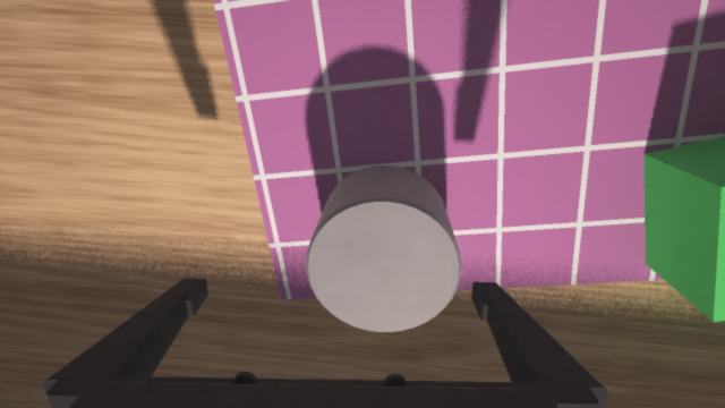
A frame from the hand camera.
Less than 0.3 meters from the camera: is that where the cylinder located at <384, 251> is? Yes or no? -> yes
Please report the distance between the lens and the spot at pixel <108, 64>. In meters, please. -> 0.169 meters
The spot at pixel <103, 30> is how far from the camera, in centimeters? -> 16.4 centimeters
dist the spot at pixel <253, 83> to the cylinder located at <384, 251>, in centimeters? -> 9.2 centimeters
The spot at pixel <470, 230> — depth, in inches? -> 7.3 inches
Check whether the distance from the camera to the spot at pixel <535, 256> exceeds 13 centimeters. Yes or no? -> yes
